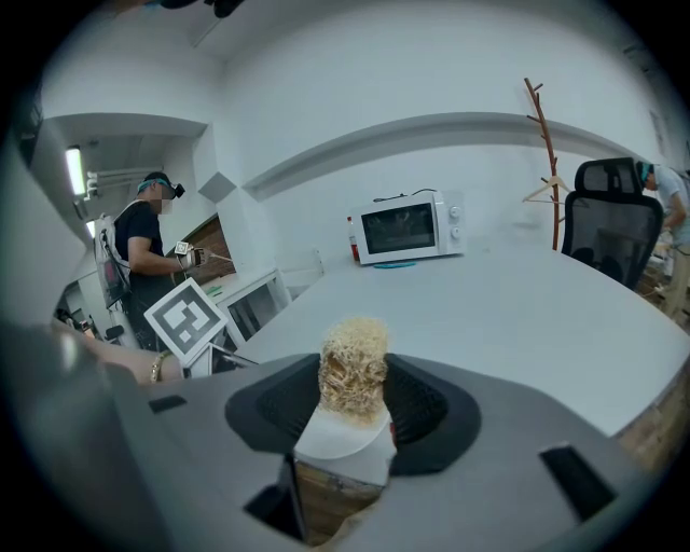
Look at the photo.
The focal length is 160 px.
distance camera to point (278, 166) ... 993 mm
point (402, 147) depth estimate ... 842 mm
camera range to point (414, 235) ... 587 mm
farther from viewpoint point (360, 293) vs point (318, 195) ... Point (318, 195)
